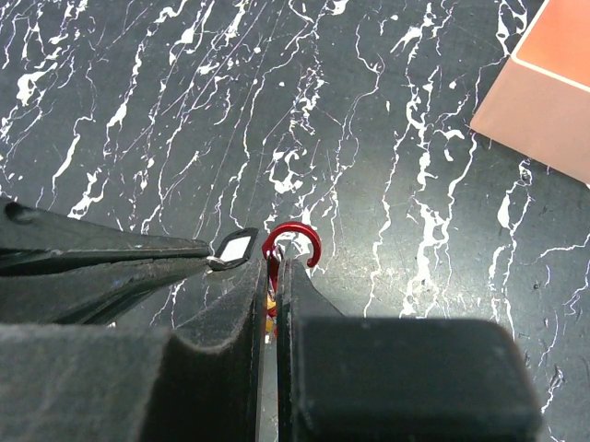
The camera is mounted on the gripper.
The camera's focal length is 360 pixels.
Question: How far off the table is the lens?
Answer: approx. 0.298 metres

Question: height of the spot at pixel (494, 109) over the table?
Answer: approx. 0.036 metres

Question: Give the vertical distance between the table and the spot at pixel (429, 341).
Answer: approx. 0.259 metres

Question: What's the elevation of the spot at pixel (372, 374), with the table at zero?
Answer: approx. 0.261 metres

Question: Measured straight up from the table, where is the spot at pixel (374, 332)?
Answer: approx. 0.260 metres

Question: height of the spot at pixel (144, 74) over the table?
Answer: approx. 0.000 metres

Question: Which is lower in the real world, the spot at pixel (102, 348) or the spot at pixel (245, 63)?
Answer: the spot at pixel (245, 63)

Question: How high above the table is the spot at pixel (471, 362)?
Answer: approx. 0.260 metres

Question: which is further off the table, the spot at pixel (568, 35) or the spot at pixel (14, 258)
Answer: the spot at pixel (14, 258)

